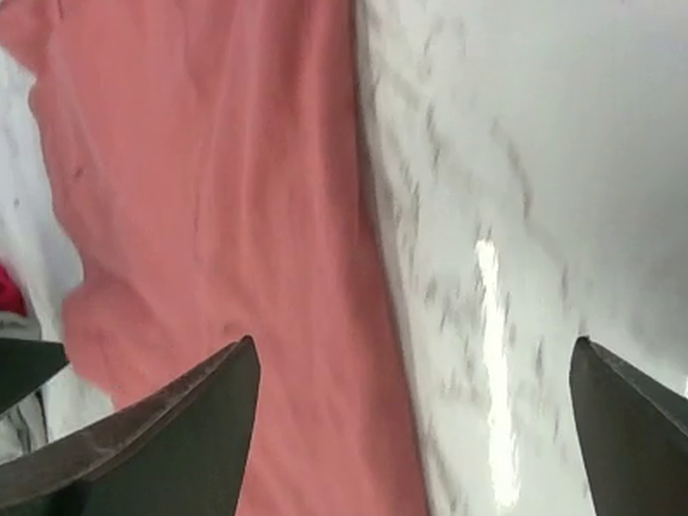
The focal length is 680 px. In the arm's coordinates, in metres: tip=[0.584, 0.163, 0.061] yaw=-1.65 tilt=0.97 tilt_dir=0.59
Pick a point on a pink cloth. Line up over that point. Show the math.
Pink cloth: pixel (180, 30)
Spot straight below the gripper: (524, 322)
Offset right in the image ≈ -0.153 m
Offset up in the image ≈ 0.093 m
Image right, in the arm's axes = (cos(yaw), sin(yaw)) = (cos(-1.65), sin(-1.65)) = (-0.079, -0.997)
Image up, in the arm's axes = (-sin(yaw), cos(yaw)) = (0.997, -0.079)
Move = offset right * image right + offset up * image up = -0.153 * (-0.079, -0.997) + 0.093 * (0.997, -0.079) = (0.105, 0.145) m
Goal = tip + move = (0.584, 0.163) + (0.105, 0.145) = (0.689, 0.308) m
Length of the move = sqrt(0.105^2 + 0.145^2) = 0.179 m
Already lined up (within 0.02 m)? 0.179 >= 0.02, so no
